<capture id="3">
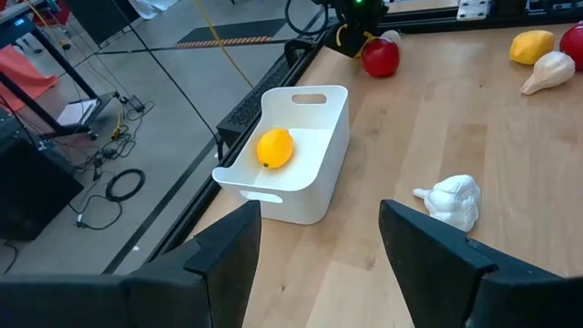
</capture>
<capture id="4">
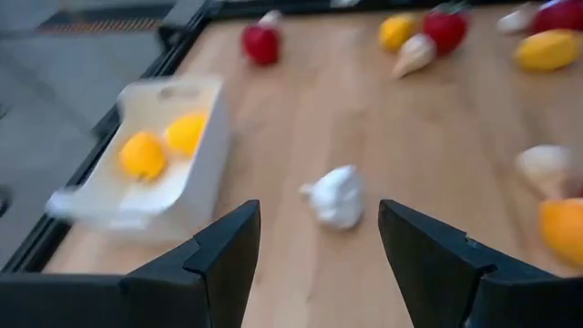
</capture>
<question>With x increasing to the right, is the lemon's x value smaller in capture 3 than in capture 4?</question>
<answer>No</answer>
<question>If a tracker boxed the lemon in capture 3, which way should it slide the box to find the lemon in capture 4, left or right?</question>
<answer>Left</answer>
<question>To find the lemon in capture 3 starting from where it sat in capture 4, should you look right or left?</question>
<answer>Right</answer>
